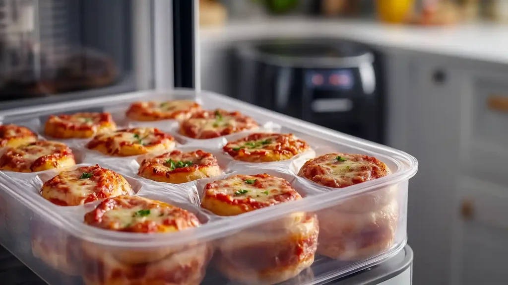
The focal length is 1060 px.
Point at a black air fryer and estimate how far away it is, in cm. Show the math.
Location: (314, 83)
Endpoints: (234, 60), (382, 101)
Apparent size = √((382 - 234)² + (101 - 60)²) = 154 px
Actual size ≈ 29.0 cm
Distance from the camera = focal length · actual size / apparent size = 1060 · 29.0 / 154 = 199.6 cm
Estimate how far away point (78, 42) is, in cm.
143.2
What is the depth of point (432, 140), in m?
1.965
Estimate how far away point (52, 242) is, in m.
1.020
